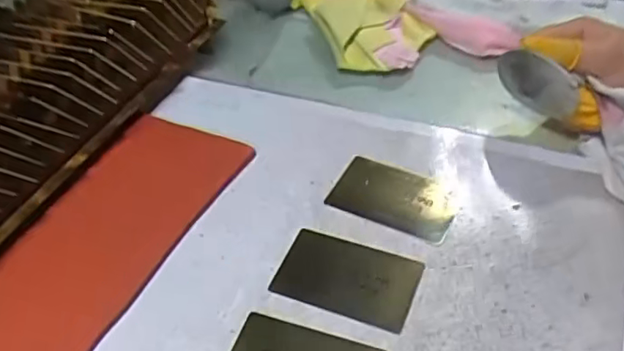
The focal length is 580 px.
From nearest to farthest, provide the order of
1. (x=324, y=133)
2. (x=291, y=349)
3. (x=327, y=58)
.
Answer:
(x=291, y=349) < (x=324, y=133) < (x=327, y=58)

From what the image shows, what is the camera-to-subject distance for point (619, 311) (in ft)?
1.063

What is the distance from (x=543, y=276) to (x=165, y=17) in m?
0.333

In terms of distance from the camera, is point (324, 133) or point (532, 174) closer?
point (532, 174)

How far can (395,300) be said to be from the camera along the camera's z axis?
0.343 metres

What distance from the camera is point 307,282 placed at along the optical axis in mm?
356

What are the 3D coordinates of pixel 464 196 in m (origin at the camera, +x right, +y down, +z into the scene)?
(0.104, 0.014, 0.397)

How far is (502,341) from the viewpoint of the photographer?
320mm

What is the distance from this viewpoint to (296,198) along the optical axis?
0.412 meters

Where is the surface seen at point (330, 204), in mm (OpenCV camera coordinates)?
(13, 20, 400)

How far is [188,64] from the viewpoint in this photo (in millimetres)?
516

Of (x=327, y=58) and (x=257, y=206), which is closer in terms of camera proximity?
(x=257, y=206)

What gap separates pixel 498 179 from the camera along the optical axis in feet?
1.337

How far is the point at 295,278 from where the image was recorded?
361mm

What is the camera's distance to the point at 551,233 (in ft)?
1.213

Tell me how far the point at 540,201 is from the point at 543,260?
5.1 centimetres

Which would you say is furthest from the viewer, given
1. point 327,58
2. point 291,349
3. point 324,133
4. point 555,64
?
point 327,58

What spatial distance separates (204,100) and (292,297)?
22.0 centimetres

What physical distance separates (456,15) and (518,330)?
331 millimetres

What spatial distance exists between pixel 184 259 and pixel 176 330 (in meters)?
0.052

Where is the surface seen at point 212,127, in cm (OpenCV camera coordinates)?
(-8.2, -4.0, 47.8)

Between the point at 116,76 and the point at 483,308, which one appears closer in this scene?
the point at 483,308

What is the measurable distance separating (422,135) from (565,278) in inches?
5.85
